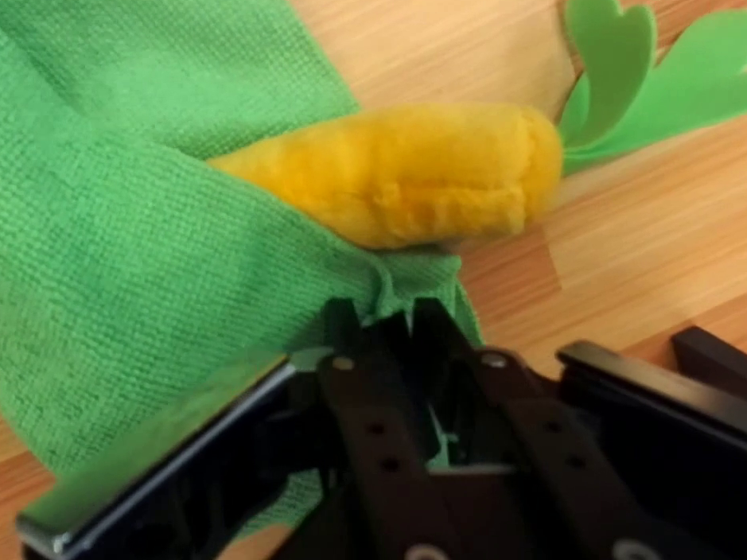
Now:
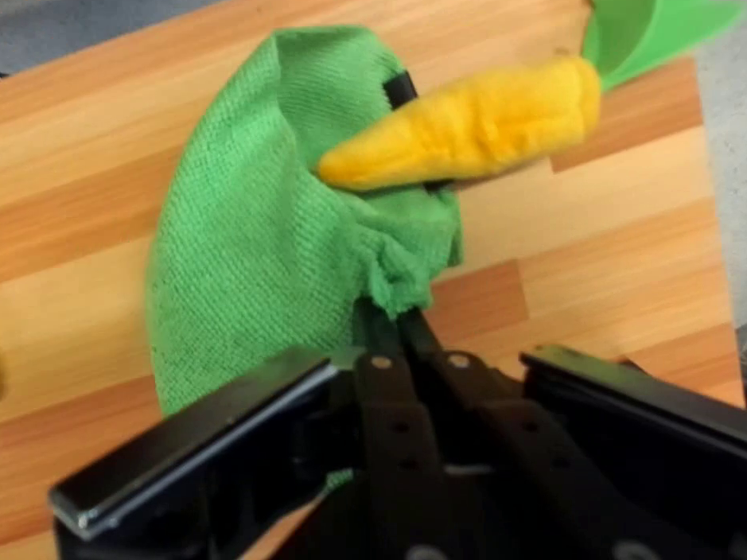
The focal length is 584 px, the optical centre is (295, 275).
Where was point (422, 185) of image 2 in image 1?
moved
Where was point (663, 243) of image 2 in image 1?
[732, 164]
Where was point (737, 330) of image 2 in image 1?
hidden
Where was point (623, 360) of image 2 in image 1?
[686, 328]
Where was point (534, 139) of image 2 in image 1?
moved
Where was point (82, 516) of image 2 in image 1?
on the gripper
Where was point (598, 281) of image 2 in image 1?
[650, 227]
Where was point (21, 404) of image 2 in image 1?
out of view
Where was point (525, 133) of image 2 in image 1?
moved
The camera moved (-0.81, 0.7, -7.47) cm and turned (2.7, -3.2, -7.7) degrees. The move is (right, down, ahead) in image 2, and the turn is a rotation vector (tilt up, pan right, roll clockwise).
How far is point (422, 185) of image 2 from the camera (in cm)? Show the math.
Match in image 1: it moved, so can't triangulate
Estimated depth ≈ 21.8 cm
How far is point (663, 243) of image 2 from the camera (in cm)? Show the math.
Match in image 1: (732, 164)
Lens distortion: small
Corrected for the turn = (732, 164) rotated by (-2.7, 3.2, 7.7) degrees = (792, 252)
Shift in x = 792 - 663 = 129 px
Pixels from centre = 792 - 295 = 497 px
Depth = (focal length · move right - pixels from centre · move ahead) / shift = (584 · (-0.81) - 497 · (-7.47)) / 129 = (-473.04 - (-3712.59)) / 129 = 3239.55 / 129 = 25.1 cm
